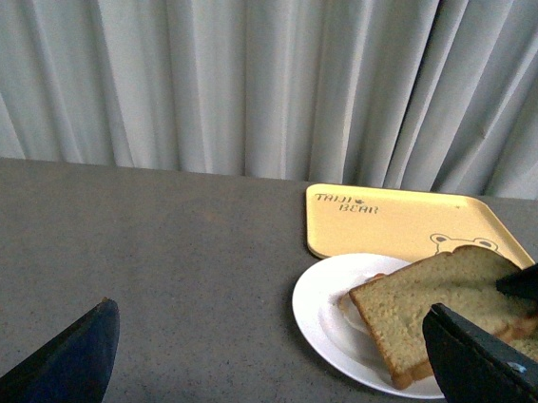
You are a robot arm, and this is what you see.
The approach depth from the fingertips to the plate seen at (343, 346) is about 201 millimetres.
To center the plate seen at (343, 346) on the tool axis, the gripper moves 104 millimetres right and 225 millimetres down.
